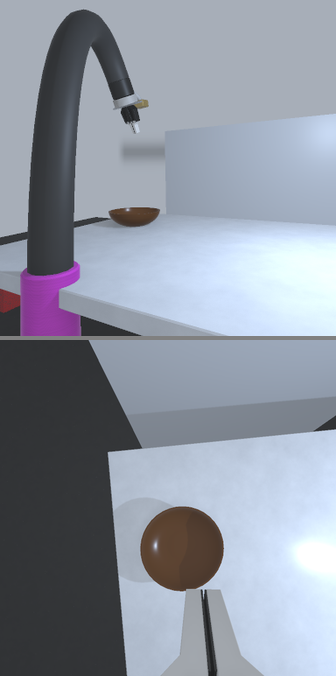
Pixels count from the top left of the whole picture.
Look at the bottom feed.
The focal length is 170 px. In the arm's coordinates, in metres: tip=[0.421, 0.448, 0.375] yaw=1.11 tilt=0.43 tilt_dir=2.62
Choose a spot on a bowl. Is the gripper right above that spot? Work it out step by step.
Bowl: at (182, 548)
Spot straight below the gripper: (185, 541)
Error right in the image ~ -0.008 m
Error up in the image ~ -0.016 m
Image right, in the arm's axes = (cos(yaw), sin(yaw)) = (cos(1.11), sin(1.11)) = (0.445, 0.896)
Image up, in the arm's axes = (-sin(yaw), cos(yaw)) = (-0.896, 0.445)
Move = error right * image right + error up * image up = -0.008 * (0.445, 0.896) + (-0.016) * (-0.896, 0.445) = (0.011, -0.014) m
Goal = tip + move = (0.421, 0.448) + (0.011, -0.014) = (0.432, 0.434) m
Distance to move = sqrt(0.011**2 + (-0.014)**2) = 0.018 m
Lined up (within 0.02 m)? 0.018 < 0.02, so yes
